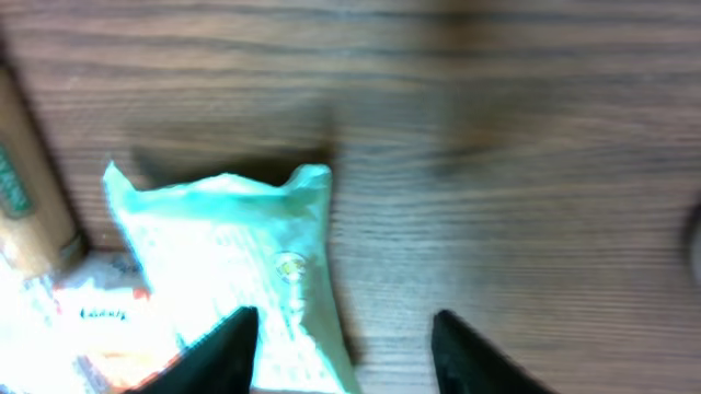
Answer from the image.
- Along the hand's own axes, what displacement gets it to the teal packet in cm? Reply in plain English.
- For the tool tip to get to the teal packet, move it 3.8 centimetres left, 1.5 centimetres up and 2.3 centimetres forward.
